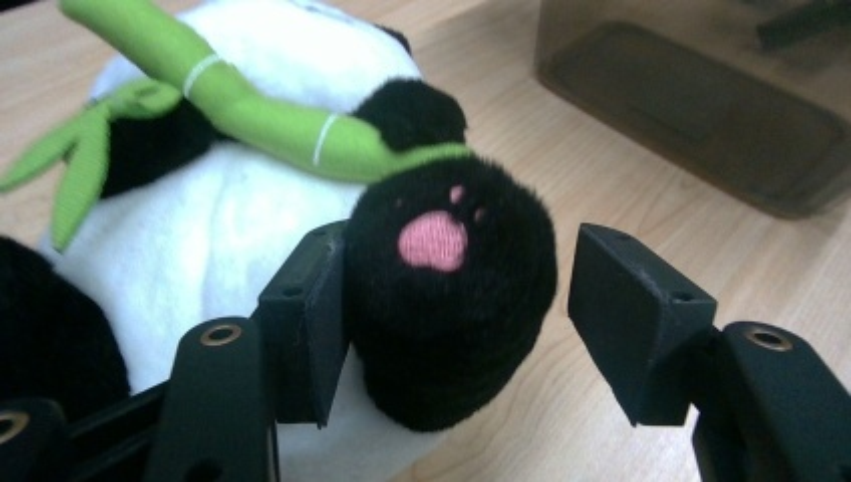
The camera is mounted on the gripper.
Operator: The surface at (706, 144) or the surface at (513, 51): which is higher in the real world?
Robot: surface at (706, 144)
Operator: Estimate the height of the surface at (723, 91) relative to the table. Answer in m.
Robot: 0.060
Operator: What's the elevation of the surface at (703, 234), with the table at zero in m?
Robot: 0.000
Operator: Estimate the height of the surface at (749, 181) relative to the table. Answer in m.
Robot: 0.016
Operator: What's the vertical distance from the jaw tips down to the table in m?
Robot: 0.090
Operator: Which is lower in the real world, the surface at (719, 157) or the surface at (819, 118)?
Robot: surface at (719, 157)
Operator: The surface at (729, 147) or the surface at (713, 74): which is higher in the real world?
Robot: surface at (713, 74)
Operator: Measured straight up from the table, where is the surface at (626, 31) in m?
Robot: 0.069
